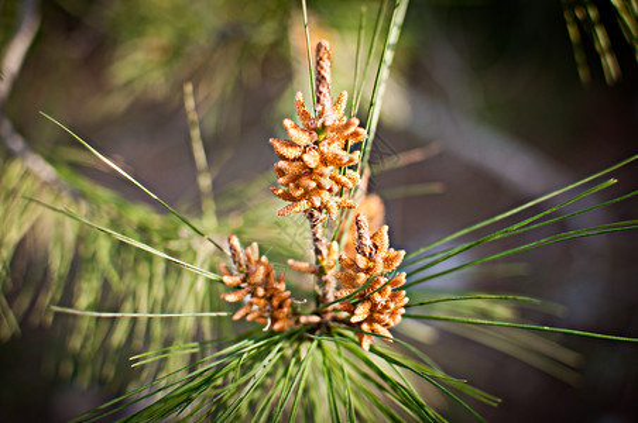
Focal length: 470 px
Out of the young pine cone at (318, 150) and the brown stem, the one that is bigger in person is the young pine cone.
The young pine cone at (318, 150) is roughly 31 mm across.
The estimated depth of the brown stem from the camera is 184 mm.
